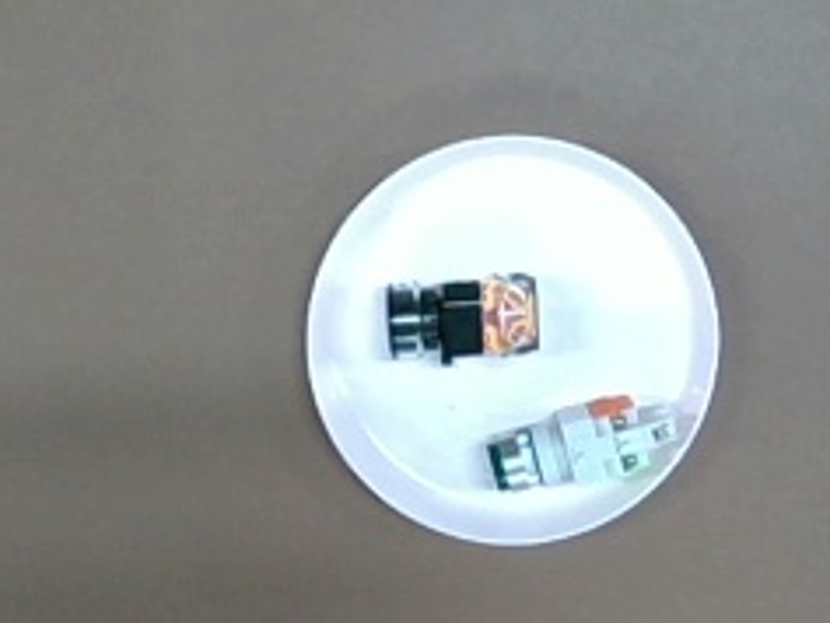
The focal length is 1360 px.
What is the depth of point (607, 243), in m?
0.616
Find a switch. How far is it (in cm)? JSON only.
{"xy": [464, 316], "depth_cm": 61.8}
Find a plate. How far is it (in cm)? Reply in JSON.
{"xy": [520, 204], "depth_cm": 61.4}
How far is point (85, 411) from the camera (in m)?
0.638
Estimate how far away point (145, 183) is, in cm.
62.2
